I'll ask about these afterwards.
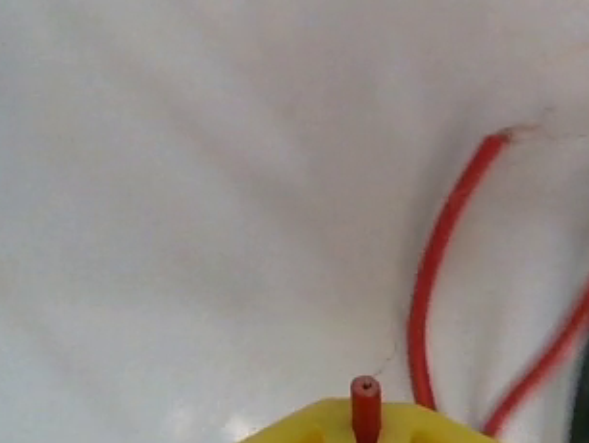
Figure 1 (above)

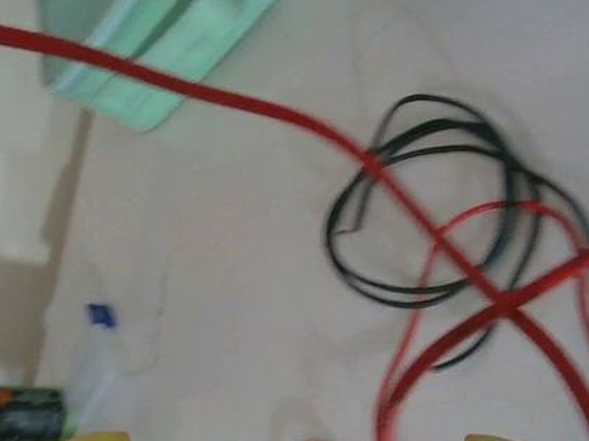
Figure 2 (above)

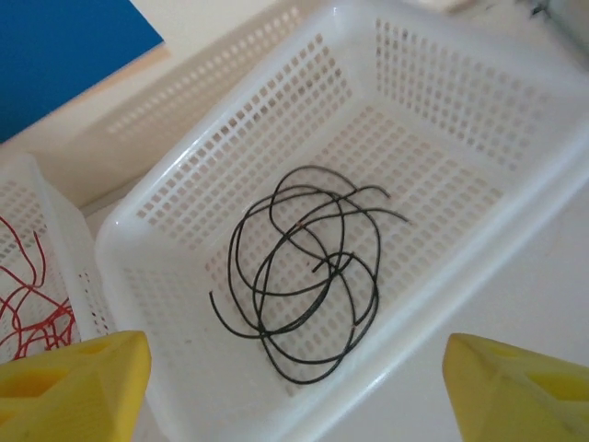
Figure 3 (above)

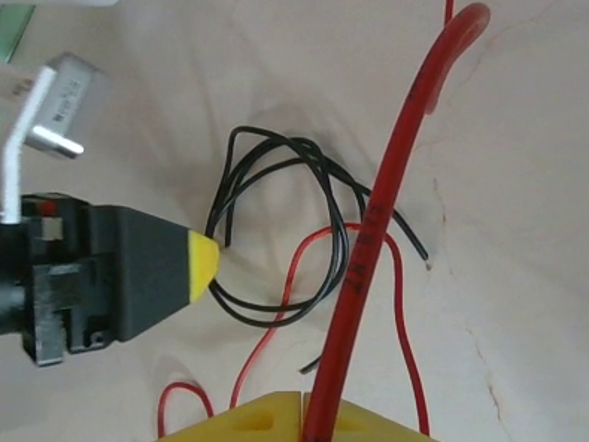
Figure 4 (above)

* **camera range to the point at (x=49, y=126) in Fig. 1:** 0.125 m
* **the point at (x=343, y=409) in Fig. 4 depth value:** 0.085 m
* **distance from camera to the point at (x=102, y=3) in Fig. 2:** 0.398 m
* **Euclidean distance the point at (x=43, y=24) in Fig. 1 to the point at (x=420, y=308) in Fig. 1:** 0.076 m
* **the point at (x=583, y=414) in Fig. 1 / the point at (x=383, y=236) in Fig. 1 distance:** 0.044 m
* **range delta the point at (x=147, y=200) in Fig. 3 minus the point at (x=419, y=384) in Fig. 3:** 0.065 m
